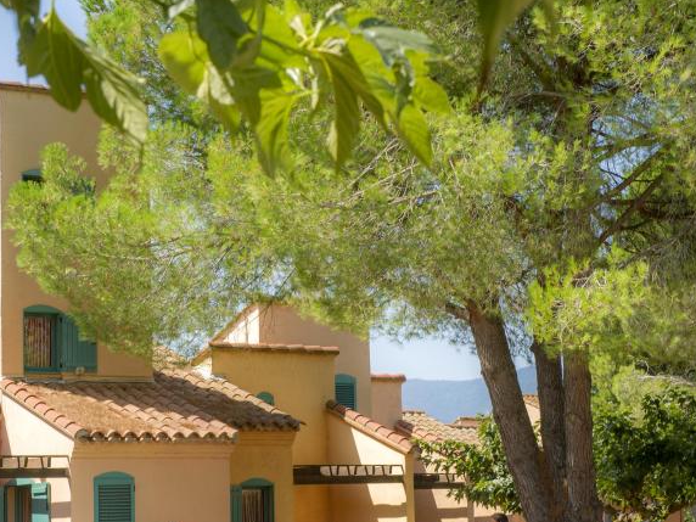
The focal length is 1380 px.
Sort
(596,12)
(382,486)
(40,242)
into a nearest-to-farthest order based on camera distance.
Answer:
1. (596,12)
2. (40,242)
3. (382,486)

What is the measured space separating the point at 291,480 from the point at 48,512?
4.44 meters

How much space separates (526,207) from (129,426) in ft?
23.4

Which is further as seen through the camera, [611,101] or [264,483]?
[264,483]

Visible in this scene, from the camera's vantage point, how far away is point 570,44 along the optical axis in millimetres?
14444

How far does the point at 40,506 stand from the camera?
18573mm

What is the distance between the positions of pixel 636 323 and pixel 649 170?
190cm

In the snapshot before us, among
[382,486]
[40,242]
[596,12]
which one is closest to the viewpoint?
[596,12]

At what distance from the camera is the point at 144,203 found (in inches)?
711

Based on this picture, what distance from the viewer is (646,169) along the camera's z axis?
1502 cm

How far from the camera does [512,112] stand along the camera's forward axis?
1470 cm

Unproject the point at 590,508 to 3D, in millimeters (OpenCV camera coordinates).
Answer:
(3022, 3076, 17144)

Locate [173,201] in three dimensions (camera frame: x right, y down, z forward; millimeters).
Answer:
(-2127, -726, 16791)

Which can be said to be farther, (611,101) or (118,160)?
(118,160)

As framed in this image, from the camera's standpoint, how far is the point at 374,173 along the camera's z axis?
46.6ft

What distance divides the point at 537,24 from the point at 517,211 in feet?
8.53

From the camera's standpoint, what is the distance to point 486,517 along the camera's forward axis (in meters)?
26.0

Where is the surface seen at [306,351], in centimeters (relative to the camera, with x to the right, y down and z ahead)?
(-75, 160, 2447)

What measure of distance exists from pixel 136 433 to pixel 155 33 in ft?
17.9

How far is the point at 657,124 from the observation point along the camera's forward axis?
14.0 metres

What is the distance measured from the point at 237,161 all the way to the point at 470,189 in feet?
8.96

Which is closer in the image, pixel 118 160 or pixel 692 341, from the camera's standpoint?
pixel 692 341

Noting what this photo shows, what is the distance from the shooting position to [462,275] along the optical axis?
13954 millimetres
